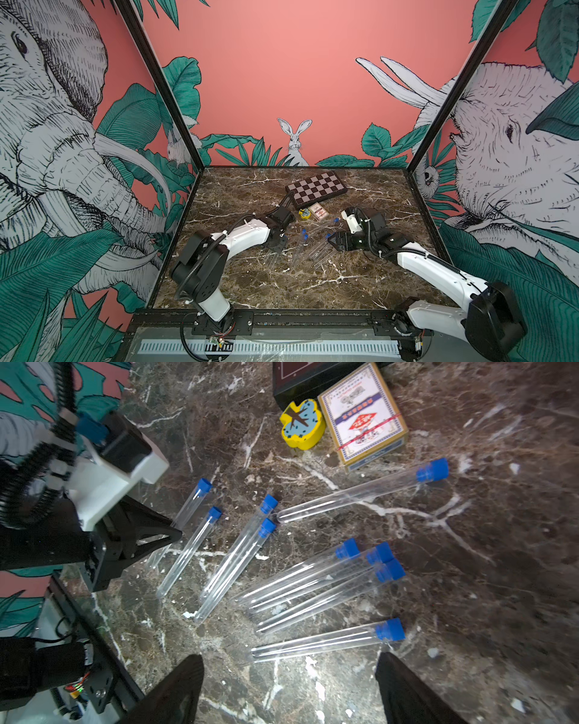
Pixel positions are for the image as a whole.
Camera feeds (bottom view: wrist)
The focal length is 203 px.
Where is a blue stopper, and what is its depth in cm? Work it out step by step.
Location: (390, 630)
Edge pixels: (376, 634), (402, 628)
Apparent size = √((402 - 376)² + (634 - 628)²) = 27 px
True size ≈ 2.0 cm
Depth = focal length × true size / apparent size = 203 × 2.0 / 27 = 15.0 cm
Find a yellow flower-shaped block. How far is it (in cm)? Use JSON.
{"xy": [302, 424], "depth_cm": 23.1}
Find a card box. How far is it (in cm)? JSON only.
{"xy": [364, 415], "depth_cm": 19.6}
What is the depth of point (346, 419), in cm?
20.3
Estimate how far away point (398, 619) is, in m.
0.164
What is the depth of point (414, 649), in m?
0.165
